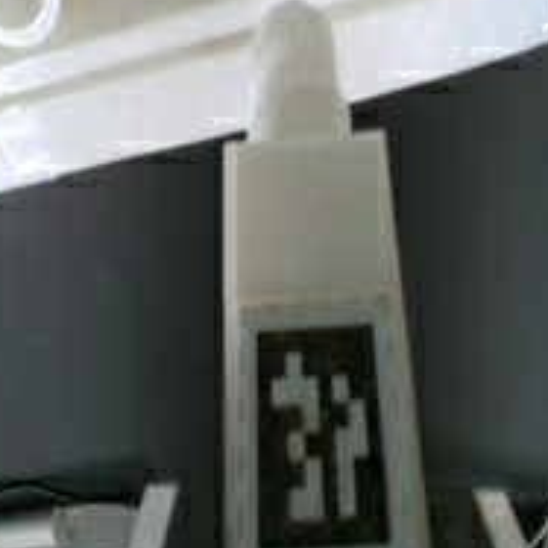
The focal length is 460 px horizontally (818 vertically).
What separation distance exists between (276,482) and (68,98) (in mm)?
117

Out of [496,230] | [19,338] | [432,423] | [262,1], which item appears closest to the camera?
[262,1]

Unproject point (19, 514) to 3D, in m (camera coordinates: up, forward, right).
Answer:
(-0.123, 0.430, -0.231)

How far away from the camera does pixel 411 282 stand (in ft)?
0.87

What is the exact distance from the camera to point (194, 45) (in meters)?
0.14

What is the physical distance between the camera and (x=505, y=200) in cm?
23.2

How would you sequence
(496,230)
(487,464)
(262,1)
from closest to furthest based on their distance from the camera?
(262,1) → (496,230) → (487,464)

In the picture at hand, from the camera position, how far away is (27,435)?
0.35 meters

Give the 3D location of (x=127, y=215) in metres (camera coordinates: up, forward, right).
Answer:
(0.016, 0.232, -0.072)

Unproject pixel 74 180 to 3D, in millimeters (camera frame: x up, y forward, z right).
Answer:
(24, 219, -92)

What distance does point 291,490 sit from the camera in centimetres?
7.1

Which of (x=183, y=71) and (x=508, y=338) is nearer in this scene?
(x=183, y=71)

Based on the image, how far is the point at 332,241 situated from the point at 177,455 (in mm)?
330

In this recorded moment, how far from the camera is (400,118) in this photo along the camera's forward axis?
0.20 m

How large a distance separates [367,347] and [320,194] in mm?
17

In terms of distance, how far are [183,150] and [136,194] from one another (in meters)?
0.03

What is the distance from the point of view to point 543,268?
263 mm

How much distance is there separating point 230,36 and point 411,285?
0.16m

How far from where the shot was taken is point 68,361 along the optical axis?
0.987 feet

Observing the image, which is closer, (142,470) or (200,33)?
(200,33)

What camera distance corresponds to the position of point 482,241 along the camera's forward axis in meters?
0.25

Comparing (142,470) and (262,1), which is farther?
(142,470)

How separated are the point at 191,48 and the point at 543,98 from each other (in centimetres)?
15.2
